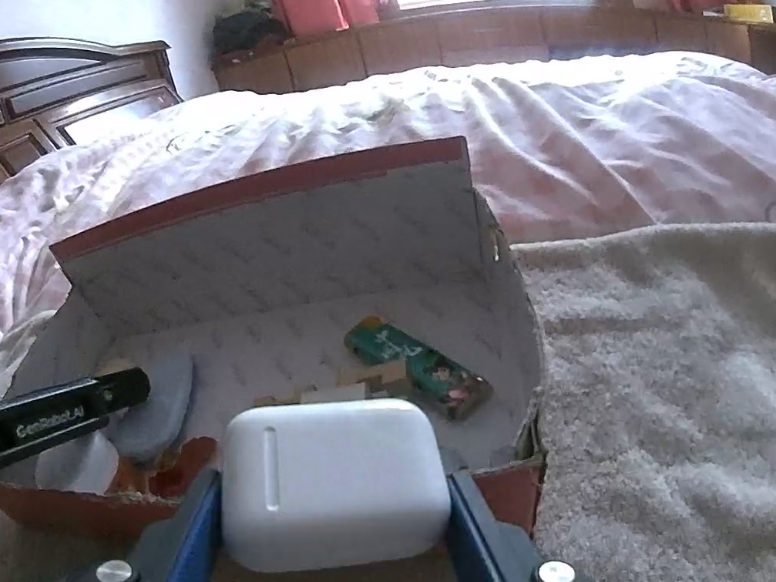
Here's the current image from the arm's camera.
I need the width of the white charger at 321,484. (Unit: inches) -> 2.0 in
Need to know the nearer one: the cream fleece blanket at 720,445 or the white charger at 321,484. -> the white charger
